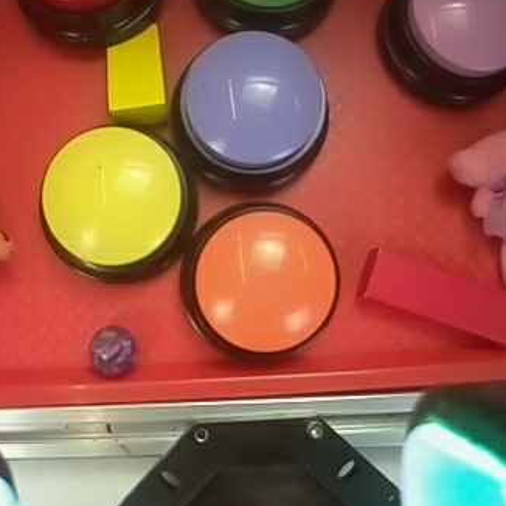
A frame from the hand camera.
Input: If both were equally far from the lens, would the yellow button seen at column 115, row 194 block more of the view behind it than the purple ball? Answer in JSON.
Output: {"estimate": "yes"}
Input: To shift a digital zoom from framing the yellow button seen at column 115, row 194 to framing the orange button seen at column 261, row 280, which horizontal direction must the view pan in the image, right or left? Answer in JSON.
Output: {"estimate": "right"}
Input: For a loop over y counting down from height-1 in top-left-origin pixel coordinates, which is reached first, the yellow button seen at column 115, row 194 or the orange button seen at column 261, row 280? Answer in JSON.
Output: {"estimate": "the orange button"}
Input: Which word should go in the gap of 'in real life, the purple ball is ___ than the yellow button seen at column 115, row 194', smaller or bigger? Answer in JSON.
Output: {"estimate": "smaller"}
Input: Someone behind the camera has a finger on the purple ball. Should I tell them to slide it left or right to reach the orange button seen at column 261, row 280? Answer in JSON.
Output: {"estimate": "right"}
